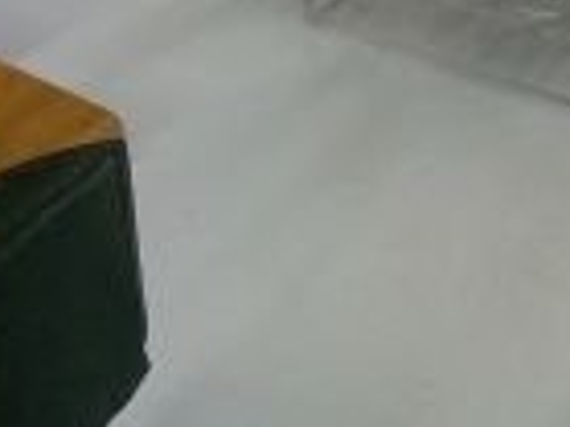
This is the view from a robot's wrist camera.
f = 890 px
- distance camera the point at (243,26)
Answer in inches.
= 13.6
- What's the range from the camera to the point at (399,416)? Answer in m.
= 0.228
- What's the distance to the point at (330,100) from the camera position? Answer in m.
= 0.314
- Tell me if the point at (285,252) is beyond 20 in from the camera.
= no
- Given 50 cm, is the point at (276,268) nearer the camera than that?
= yes
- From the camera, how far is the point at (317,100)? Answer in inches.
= 12.4
